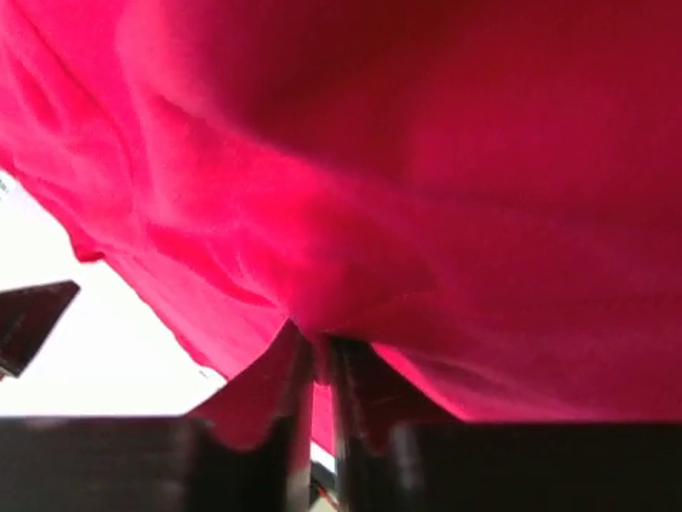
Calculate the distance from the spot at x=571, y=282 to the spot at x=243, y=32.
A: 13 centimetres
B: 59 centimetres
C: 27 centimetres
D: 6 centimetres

D

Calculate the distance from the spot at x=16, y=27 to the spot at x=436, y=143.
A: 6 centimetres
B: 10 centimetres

B

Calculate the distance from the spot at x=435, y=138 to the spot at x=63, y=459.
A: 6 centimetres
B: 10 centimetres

A

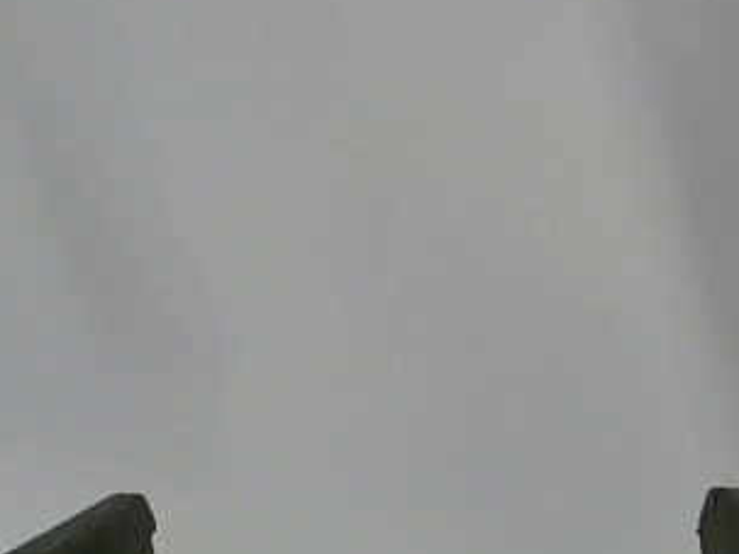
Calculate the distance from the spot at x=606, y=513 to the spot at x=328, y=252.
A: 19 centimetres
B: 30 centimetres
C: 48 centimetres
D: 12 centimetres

A

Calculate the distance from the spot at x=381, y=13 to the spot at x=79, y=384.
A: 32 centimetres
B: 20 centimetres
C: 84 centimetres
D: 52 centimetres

B

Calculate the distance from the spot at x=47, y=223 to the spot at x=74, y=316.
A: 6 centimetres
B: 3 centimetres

B

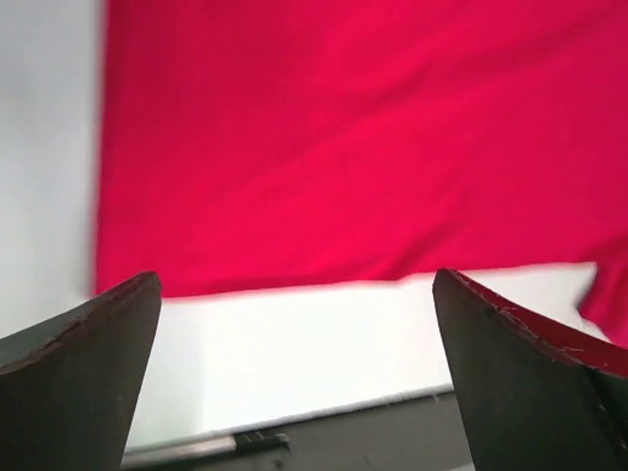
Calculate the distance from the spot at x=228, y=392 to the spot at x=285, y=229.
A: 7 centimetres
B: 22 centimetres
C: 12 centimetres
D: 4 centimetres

C

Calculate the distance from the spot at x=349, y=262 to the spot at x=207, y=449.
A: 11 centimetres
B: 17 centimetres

B

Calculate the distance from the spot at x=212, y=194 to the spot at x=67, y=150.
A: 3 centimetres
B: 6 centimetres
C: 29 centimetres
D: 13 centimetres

B

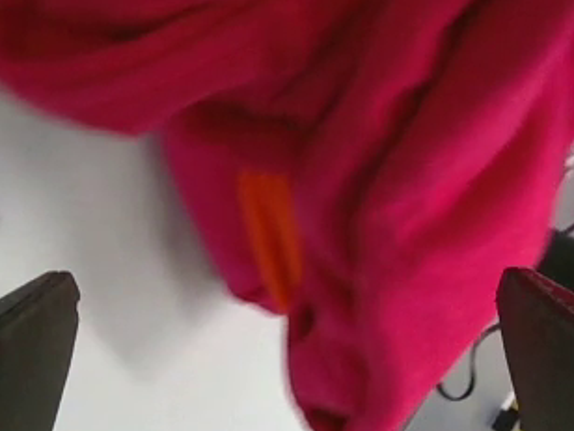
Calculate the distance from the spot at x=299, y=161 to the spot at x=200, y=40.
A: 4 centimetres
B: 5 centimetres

A

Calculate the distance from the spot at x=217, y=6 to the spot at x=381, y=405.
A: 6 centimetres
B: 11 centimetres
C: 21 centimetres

B

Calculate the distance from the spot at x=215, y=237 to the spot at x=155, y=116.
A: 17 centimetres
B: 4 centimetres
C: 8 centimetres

C

